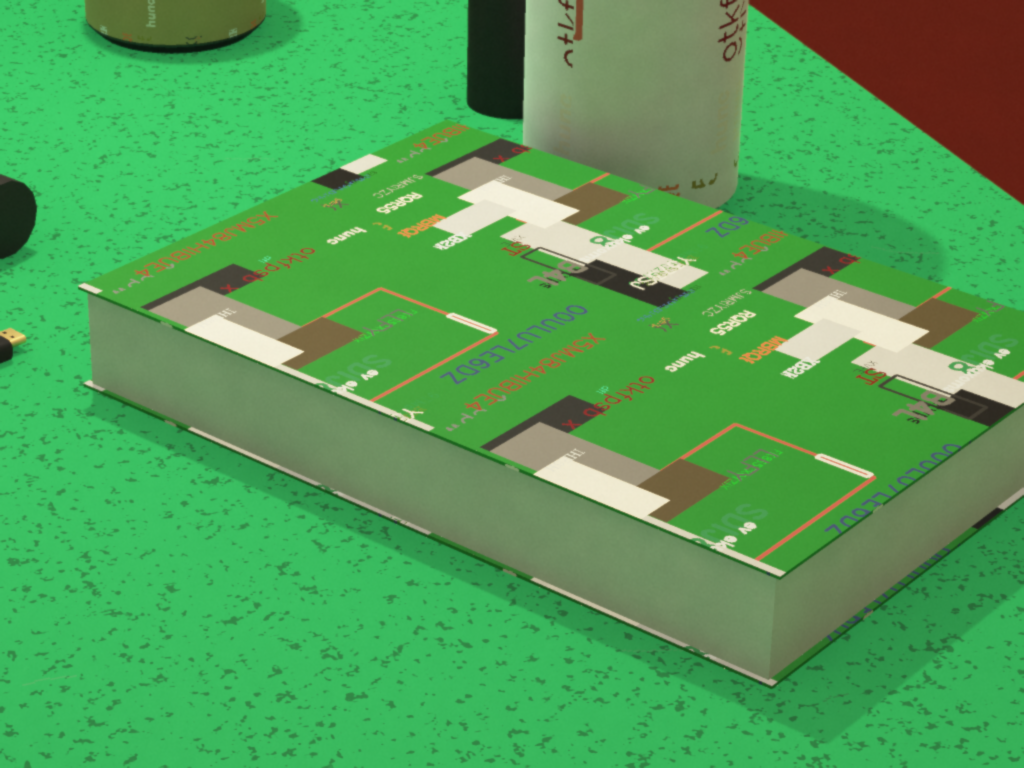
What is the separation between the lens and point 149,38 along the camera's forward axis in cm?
101.9

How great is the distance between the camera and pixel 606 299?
2.575 ft

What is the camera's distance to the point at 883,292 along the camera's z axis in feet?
2.599

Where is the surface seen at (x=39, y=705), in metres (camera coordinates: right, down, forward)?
(-0.110, 0.075, 0.662)

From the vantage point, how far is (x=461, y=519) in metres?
0.723

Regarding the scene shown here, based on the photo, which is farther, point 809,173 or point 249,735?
point 809,173

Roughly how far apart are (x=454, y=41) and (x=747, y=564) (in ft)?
1.380

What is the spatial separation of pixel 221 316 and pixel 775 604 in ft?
0.619

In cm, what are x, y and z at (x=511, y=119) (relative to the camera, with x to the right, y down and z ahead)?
(0.0, -9.1, 97.8)

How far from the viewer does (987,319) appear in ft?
2.554

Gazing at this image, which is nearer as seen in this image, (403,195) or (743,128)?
(403,195)

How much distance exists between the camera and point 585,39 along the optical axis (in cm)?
86.6

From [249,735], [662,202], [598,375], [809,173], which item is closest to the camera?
[249,735]

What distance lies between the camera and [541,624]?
27.42 inches

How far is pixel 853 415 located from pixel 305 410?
14.2 cm

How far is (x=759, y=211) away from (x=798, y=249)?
0.100 m

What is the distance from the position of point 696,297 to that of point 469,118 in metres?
0.213

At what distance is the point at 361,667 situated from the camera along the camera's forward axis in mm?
678

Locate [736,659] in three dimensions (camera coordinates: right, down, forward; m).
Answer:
(0.053, 0.066, 0.679)

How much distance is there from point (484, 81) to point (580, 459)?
0.974ft

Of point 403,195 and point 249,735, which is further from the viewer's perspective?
point 403,195

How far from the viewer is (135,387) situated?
788mm

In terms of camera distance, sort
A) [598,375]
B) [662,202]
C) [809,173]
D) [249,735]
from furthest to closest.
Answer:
[809,173] → [662,202] → [598,375] → [249,735]
